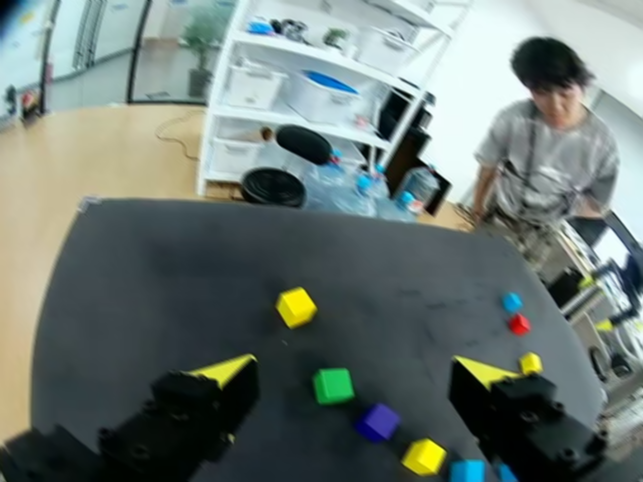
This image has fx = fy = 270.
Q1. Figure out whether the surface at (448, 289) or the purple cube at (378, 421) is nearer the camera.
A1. Closer: the purple cube at (378, 421)

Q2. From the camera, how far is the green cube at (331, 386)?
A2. About 9.1 in.

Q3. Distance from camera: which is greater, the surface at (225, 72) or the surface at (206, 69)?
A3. It's the surface at (206, 69).

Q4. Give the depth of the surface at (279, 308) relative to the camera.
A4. Around 11.9 in.

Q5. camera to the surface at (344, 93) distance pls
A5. Roughly 50.5 in.

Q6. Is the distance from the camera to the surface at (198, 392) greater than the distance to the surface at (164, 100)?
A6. no

